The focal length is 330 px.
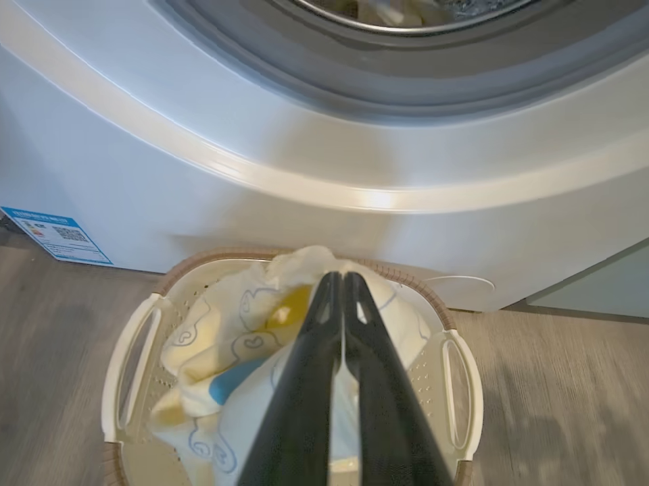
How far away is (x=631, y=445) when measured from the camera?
1.530ft

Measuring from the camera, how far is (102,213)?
0.301 meters

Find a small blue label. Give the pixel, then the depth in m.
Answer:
[55,233], 0.343 m

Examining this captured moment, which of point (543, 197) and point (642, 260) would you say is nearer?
point (543, 197)

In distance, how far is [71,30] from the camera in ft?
0.564

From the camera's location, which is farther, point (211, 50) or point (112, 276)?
point (112, 276)

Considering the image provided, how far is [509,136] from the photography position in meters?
0.212

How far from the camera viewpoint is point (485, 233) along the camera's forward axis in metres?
0.287

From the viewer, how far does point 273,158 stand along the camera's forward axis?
245 millimetres

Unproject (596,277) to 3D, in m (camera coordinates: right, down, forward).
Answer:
(0.313, 0.041, 0.357)

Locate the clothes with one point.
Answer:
(232, 338)

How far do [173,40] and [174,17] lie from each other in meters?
0.012

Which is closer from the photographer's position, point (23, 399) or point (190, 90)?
point (190, 90)

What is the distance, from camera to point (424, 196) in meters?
0.263

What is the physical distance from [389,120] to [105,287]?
41.0 cm

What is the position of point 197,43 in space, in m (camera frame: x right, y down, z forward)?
(-0.068, -0.107, 0.176)

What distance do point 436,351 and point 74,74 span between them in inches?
14.38

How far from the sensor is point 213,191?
259 mm

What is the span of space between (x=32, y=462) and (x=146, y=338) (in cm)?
20.6
